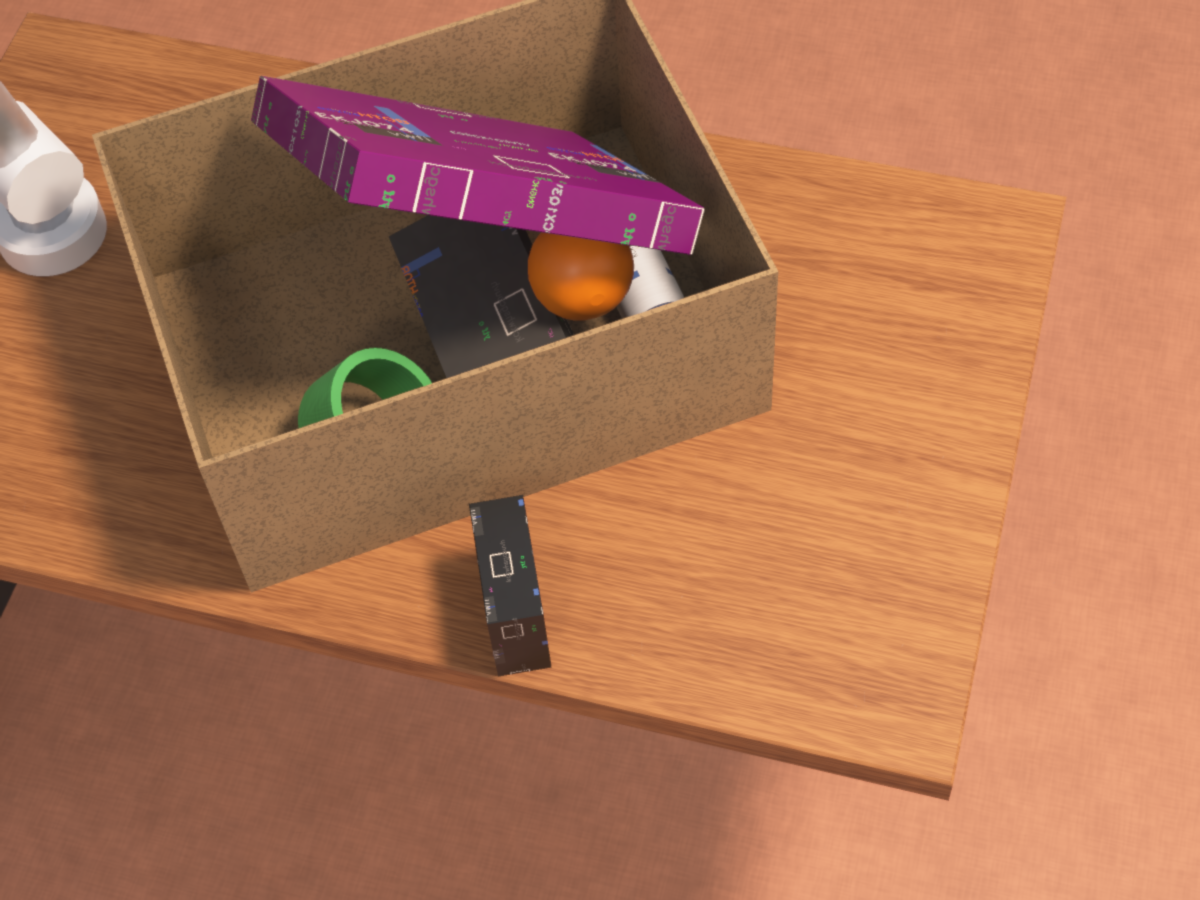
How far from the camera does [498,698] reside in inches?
85.48

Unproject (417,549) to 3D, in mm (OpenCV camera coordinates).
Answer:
(-130, 71, 1423)

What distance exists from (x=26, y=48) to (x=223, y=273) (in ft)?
1.033

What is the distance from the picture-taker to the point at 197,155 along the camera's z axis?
4.815ft

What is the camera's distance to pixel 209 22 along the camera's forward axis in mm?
2723

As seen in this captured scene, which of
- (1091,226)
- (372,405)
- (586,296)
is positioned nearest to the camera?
(372,405)

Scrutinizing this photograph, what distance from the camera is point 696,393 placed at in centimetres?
141.3

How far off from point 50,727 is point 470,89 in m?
1.010

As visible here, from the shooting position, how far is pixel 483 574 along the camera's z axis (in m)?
1.318

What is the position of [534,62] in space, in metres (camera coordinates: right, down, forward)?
(-0.050, -0.295, 1.519)

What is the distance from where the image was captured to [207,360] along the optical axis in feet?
4.969

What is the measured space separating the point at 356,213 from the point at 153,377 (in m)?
0.209

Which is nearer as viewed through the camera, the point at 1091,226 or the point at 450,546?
the point at 450,546

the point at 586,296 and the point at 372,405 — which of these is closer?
the point at 372,405

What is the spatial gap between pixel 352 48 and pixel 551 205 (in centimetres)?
148.1

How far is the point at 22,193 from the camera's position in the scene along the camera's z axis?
148.4 centimetres

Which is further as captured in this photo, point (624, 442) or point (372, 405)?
point (624, 442)

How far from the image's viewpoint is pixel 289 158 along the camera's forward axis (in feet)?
4.941

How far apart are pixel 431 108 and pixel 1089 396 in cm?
114.9

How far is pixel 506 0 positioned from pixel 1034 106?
724 mm

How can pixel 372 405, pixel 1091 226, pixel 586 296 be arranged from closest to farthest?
pixel 372 405 → pixel 586 296 → pixel 1091 226

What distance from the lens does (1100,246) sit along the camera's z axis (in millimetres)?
2454

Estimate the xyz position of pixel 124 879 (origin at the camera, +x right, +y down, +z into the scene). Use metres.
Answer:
(-0.496, 0.448, 2.082)
